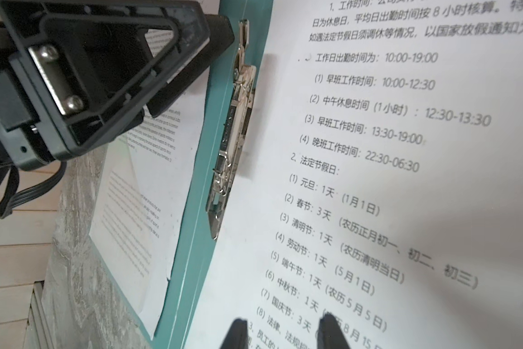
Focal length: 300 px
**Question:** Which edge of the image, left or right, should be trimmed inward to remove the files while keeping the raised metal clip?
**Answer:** Right.

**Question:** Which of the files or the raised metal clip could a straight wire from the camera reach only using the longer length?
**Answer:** The raised metal clip.

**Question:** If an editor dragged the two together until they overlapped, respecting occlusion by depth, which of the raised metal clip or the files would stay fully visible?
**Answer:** The files.

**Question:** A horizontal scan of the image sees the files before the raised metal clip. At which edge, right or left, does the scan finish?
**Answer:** Left.

